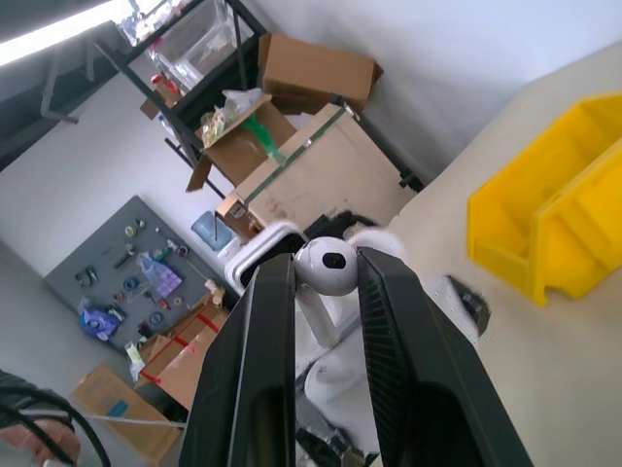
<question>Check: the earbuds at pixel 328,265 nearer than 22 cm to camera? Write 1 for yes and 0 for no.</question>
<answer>1</answer>
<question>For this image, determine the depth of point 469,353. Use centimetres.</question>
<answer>about 6.3 cm</answer>
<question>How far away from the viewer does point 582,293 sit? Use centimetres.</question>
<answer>about 29.0 cm</answer>
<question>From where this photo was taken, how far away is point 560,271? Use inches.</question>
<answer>about 11.4 in</answer>
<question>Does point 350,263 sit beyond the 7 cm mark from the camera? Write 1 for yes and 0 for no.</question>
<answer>1</answer>
